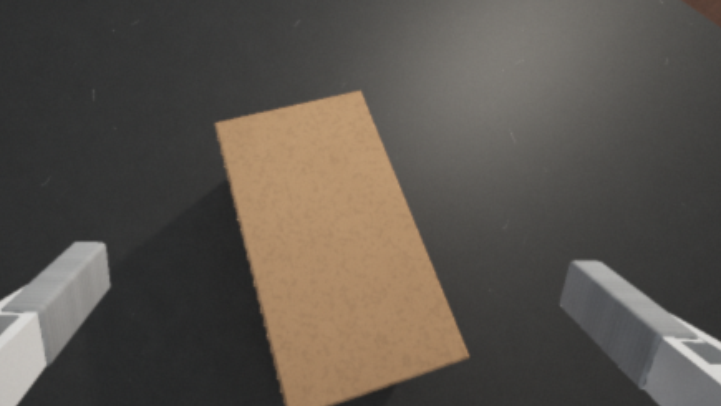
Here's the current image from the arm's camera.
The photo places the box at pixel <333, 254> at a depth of 13.9 cm.
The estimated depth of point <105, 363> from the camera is 16.1 cm.
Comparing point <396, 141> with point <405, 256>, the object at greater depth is point <396, 141>.
